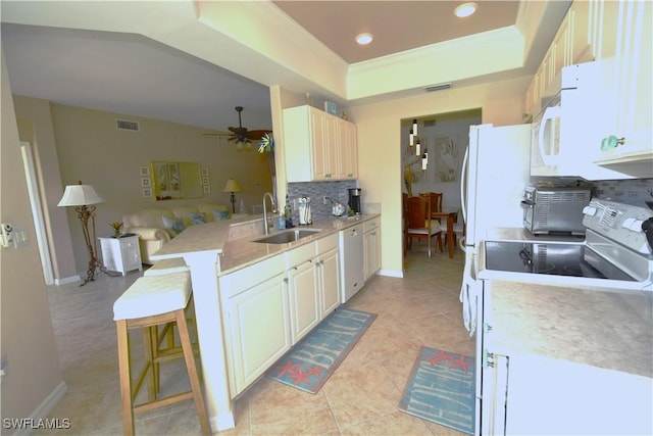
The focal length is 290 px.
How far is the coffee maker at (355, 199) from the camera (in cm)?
385.7
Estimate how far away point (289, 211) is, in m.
3.002
